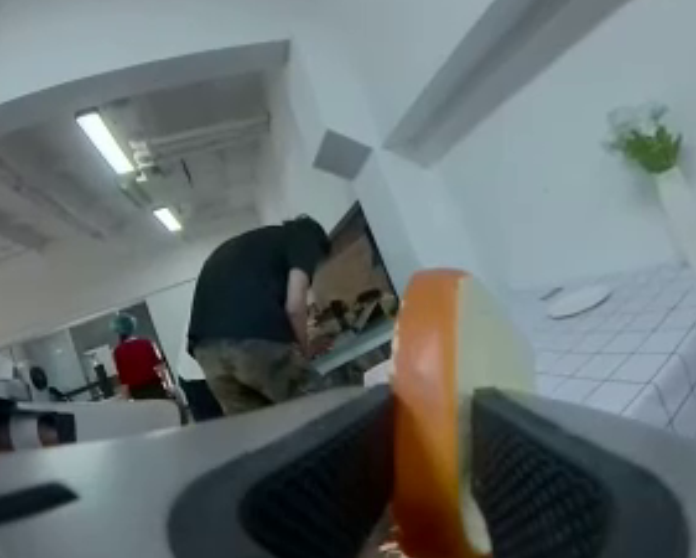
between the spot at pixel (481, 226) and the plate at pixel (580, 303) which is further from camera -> spot at pixel (481, 226)
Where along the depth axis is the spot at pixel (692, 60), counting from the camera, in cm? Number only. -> 42.4
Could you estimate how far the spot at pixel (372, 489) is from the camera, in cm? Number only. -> 10.3
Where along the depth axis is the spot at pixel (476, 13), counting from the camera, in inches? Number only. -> 27.6
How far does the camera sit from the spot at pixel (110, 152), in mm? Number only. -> 3220
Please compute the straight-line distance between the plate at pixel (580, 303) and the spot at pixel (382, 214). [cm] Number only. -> 98.2
